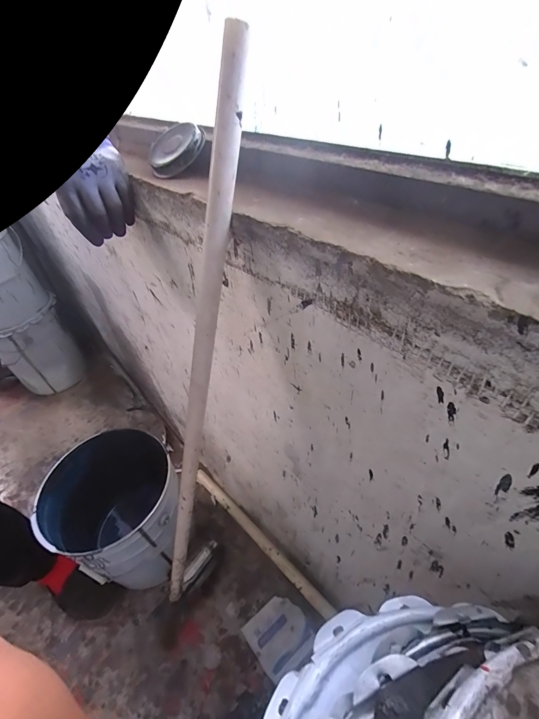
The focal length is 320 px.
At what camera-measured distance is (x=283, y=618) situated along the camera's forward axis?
814 millimetres

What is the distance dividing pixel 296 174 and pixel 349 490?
1.330ft

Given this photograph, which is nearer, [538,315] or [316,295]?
[538,315]

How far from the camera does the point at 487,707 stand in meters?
0.181

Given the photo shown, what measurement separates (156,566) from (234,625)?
24.9 cm

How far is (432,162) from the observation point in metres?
0.284

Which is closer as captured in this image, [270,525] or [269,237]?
[269,237]

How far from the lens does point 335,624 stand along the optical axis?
26.1cm

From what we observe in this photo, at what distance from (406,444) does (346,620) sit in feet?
0.517

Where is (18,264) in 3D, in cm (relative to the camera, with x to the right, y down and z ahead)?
(-86.9, -33.1, 110.9)

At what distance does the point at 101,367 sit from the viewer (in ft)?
4.712

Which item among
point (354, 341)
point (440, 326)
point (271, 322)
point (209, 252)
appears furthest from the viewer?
point (271, 322)

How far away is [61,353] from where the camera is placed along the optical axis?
130.9cm

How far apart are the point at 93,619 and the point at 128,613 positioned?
0.276 ft

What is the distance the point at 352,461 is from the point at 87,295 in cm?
111.7

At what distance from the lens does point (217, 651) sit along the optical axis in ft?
2.541

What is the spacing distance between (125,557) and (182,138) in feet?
2.603

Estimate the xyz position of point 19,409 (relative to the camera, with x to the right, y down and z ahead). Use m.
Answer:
(-1.041, 0.209, 1.331)

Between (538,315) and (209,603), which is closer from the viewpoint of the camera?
(538,315)

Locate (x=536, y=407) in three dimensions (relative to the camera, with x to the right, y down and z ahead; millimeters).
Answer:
(174, 31, 208)

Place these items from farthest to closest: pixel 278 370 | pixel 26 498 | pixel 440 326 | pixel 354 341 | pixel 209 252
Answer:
1. pixel 26 498
2. pixel 278 370
3. pixel 209 252
4. pixel 354 341
5. pixel 440 326

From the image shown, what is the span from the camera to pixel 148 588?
882mm

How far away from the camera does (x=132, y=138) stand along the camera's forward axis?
21.50 inches
